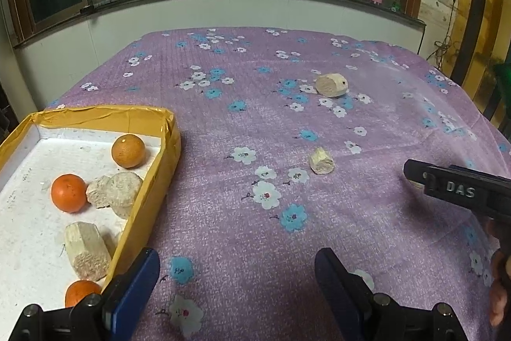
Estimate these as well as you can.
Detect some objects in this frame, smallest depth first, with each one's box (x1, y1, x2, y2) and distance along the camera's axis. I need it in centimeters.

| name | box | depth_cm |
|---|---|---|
| beige root vegetable chunk | [65, 222, 111, 281] | 12.5 |
| beige root vegetable chunk | [106, 172, 143, 219] | 15.7 |
| beige root vegetable chunk | [86, 176, 111, 209] | 16.6 |
| beige root vegetable chunk | [309, 147, 335, 175] | 19.4 |
| beige root vegetable chunk | [315, 73, 348, 98] | 27.6 |

